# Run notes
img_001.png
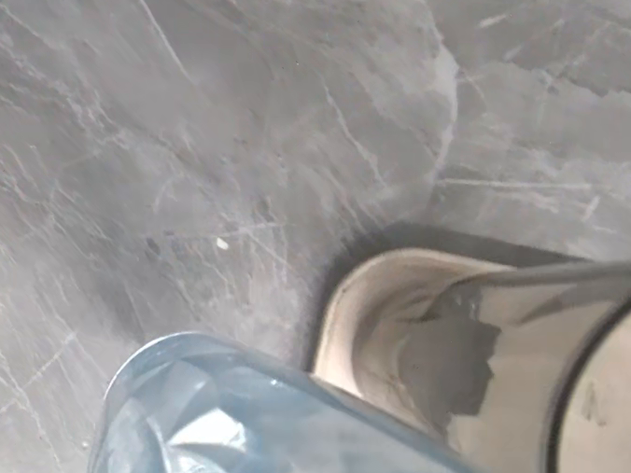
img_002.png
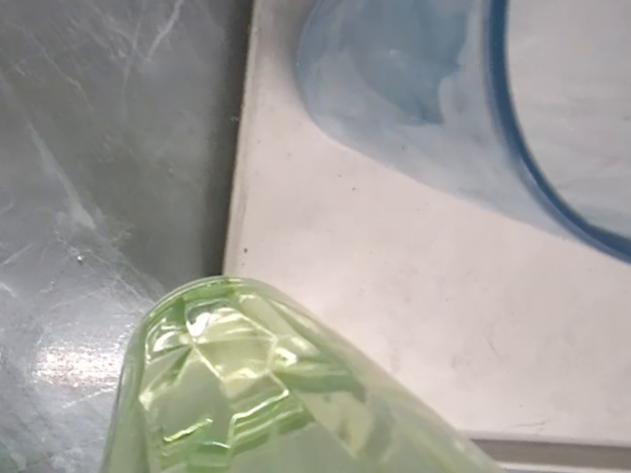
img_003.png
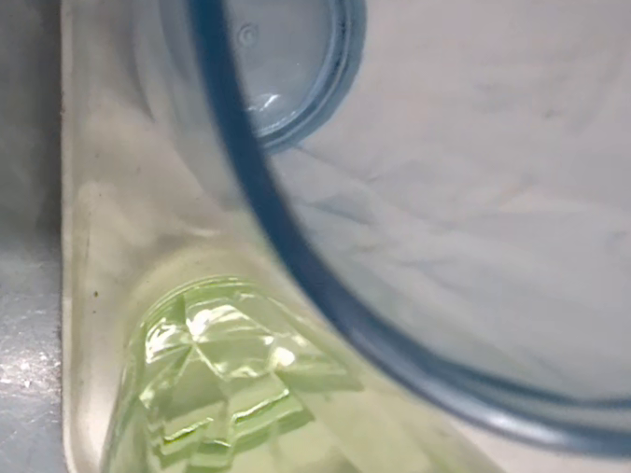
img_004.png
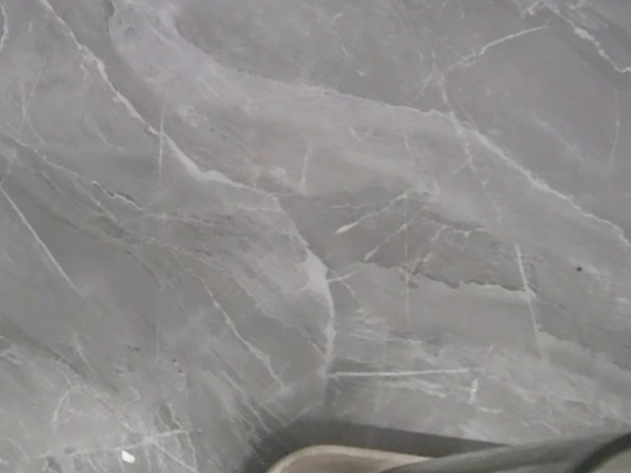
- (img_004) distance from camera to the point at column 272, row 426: 10.6 in
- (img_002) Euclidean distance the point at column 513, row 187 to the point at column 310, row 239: 5.5 in
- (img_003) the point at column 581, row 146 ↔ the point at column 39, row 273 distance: 6.4 in
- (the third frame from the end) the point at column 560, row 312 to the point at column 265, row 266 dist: 4.7 in
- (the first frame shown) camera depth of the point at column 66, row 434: 10.1 in
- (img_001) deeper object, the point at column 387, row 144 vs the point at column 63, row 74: the point at column 387, row 144
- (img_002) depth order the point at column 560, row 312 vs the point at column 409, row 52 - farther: the point at column 560, row 312
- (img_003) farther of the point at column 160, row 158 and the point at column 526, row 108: the point at column 526, row 108
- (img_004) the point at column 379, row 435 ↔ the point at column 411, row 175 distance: 4.6 in
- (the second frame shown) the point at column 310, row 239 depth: 10.3 in
